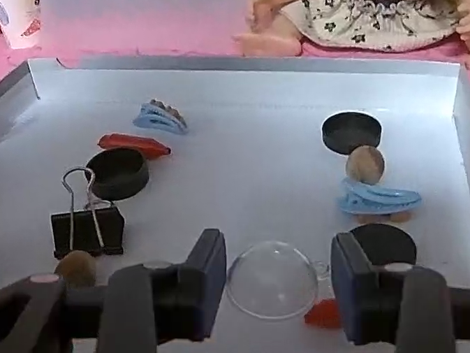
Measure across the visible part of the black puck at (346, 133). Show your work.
Actual span: about 3.3 cm
Endpoints: (322, 133), (381, 133)
Span in pixels = 381 - 322 = 59 px
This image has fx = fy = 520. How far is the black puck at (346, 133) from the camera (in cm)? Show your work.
Depth = focal length * actual span / span in pixels = 520 * 3.3 / 59 = 29.1 cm
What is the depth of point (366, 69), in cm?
30.8
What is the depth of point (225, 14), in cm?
42.0
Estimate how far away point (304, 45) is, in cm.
41.2
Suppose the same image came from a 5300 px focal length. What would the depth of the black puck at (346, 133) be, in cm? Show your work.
Depth = focal length * actual span / span in pixels = 5300 * 3.3 / 59 = 296.4 cm
